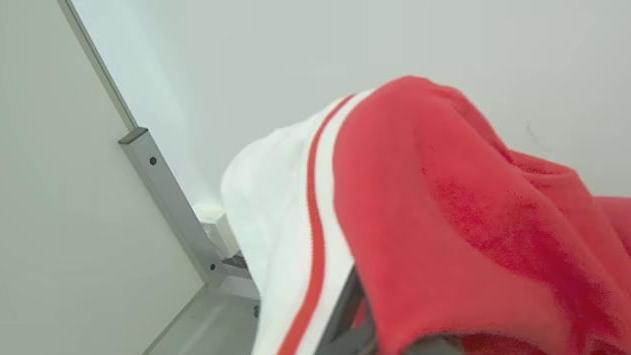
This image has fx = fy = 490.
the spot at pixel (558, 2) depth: 436 mm
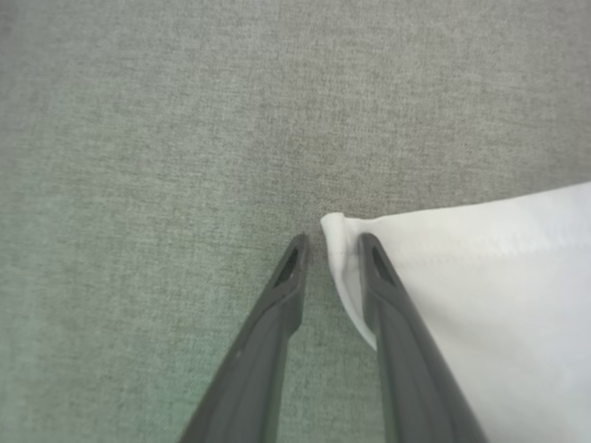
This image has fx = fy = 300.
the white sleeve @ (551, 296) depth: 99 mm
